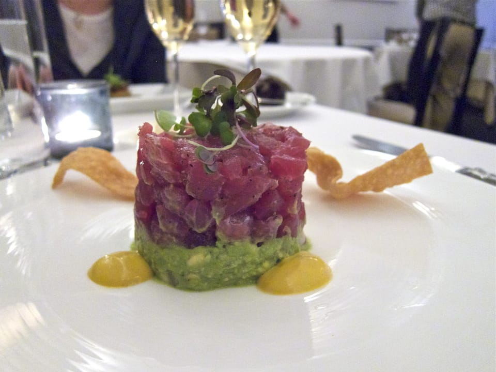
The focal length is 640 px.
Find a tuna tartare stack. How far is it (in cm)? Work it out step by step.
Position in the image: (219, 193)
Edges: (193, 289), (253, 71)
Span in pixels = √((253 - 193)² + (289 - 71)²) = 226 px
Actual span ≈ 9.8 cm
Depth = focal length × actual span / span in pixels = 640 × 9.8 / 226 = 27.8 cm
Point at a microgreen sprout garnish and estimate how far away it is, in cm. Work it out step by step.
Position in the image: (218, 114)
Edges: (181, 136), (260, 74)
Span in pixels = √((260 - 181)² + (136 - 74)²) = 100 px
Actual span ≈ 4.4 cm
Depth = focal length × actual span / span in pixels = 640 × 4.4 / 100 = 28.2 cm
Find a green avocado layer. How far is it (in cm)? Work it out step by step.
Position in the image: (215, 260)
Edges: (148, 263), (309, 246)
Span in pixels = √((309 - 148)² + (263 - 246)²) = 162 px
Actual span ≈ 7.0 cm
Depth = focal length × actual span / span in pixels = 640 × 7.0 / 162 = 27.7 cm
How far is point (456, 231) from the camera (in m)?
0.295
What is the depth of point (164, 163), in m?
0.270
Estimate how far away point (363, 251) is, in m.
0.294
